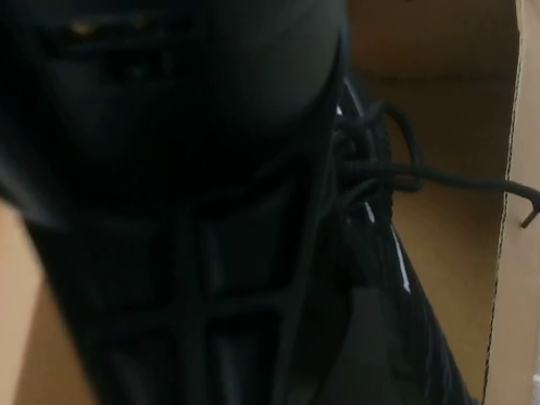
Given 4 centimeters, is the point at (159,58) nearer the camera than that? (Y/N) N
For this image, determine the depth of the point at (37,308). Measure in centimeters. It's about 32.6 centimeters away.
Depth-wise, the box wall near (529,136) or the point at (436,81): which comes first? Should be the box wall near (529,136).
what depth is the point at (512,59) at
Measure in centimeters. It's 32.7 centimeters away.
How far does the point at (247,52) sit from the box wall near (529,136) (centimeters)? I get 21.4 centimeters.
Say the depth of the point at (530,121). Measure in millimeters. The point at (530,121) sits about 252 millimeters away.
